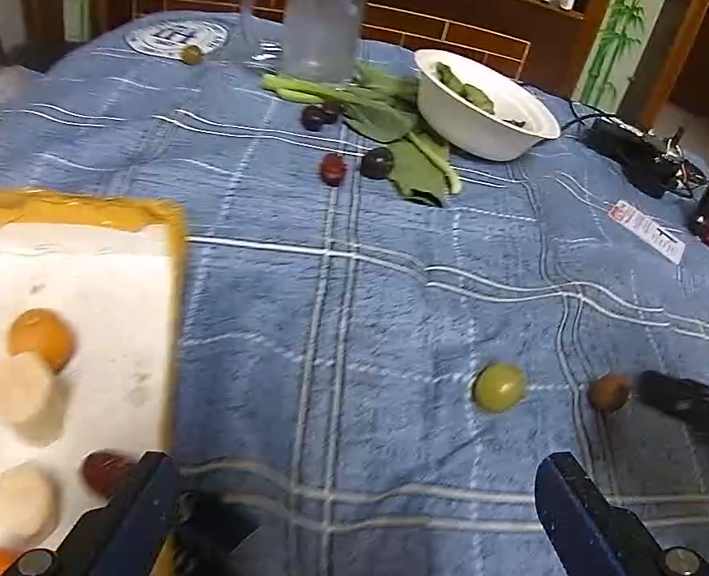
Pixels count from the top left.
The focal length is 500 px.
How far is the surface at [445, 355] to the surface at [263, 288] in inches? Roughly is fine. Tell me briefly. They're about 4in apart.
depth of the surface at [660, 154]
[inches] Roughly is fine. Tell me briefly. Around 18in.
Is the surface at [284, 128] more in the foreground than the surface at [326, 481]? no
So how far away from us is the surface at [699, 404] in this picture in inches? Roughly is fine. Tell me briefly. Estimated at 7in.
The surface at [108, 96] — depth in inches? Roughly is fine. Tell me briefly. Approximately 16in.
